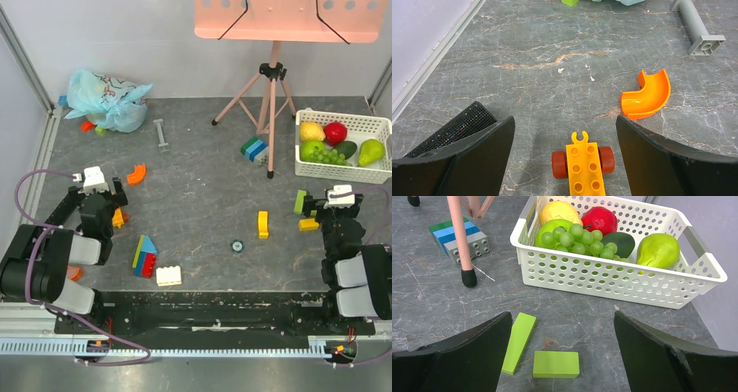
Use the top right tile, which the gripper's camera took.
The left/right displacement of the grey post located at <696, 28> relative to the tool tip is 20 cm right.
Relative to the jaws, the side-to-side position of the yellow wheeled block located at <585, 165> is 2 cm right.
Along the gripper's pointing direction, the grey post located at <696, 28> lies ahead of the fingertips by 17 cm.
